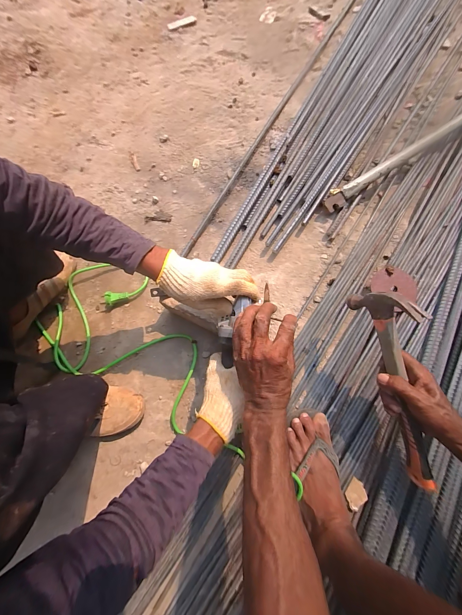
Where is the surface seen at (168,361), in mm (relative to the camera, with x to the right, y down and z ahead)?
(-139, 120, 535)

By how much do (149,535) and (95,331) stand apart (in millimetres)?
424

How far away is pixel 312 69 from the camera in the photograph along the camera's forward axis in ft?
2.41

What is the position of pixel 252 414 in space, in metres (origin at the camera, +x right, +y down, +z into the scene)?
(0.029, 0.141, 0.318)

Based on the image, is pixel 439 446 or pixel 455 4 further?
pixel 455 4

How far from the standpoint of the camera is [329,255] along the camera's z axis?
617mm

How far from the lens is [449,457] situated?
1.594ft

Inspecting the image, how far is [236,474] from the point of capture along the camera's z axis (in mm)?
495

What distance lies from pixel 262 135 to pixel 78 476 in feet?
3.10

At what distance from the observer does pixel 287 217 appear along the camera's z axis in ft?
2.05

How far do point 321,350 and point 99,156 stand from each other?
793 mm

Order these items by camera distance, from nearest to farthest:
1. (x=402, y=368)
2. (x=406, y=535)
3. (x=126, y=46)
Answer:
(x=402, y=368)
(x=406, y=535)
(x=126, y=46)

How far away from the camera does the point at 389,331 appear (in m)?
0.40

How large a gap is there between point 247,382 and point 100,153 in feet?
2.49

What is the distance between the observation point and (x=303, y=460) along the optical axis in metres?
0.43

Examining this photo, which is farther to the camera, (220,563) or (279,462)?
(220,563)

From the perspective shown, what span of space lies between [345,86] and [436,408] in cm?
90.9

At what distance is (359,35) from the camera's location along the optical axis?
790 mm

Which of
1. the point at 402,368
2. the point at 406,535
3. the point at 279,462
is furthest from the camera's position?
the point at 406,535

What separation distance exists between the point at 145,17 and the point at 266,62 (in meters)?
0.48

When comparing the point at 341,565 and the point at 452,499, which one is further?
the point at 452,499

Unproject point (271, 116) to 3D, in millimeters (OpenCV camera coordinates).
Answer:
(116, -552, 697)

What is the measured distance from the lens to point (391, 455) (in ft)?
1.58
